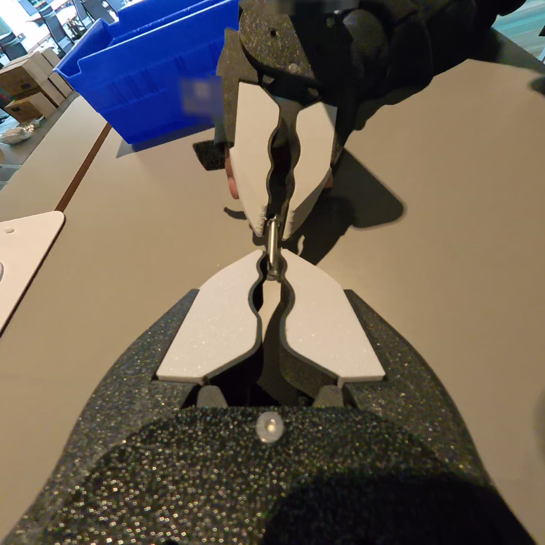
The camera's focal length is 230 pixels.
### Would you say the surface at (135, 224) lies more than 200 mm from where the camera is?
Yes.

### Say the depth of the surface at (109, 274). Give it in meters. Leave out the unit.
0.233

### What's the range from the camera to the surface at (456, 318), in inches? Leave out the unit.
5.7

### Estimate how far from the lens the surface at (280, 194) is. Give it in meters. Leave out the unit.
0.234

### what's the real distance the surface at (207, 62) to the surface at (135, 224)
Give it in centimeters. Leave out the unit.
21.6

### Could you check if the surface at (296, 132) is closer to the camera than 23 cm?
Yes.

